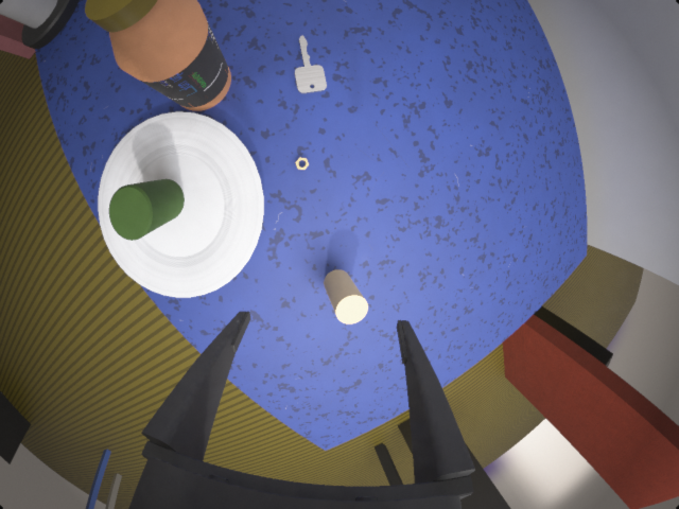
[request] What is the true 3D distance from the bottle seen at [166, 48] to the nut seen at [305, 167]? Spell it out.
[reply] fourteen centimetres
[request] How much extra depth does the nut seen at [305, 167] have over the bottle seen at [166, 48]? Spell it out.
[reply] thirteen centimetres
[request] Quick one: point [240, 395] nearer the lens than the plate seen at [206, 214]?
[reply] no
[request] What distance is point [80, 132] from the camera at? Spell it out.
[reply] fourteen centimetres
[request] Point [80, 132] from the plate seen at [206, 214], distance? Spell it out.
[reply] seventeen centimetres
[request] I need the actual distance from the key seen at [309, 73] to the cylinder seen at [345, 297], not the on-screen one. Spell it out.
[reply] eighteen centimetres
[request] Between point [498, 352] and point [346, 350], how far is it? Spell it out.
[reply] one hundred fifty-six centimetres
